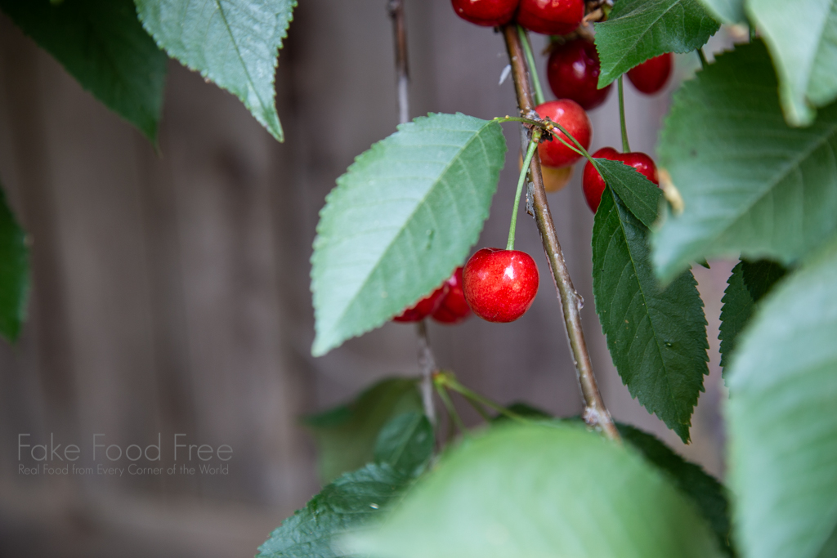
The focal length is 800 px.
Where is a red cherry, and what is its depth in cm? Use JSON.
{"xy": [499, 283], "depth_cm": 22.2}
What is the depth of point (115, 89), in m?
0.287
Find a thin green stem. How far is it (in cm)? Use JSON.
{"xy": [521, 186], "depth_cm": 22.3}
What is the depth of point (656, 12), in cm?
21.3
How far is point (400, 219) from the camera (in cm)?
19.6
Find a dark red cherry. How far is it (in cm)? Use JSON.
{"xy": [613, 154], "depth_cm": 25.2}
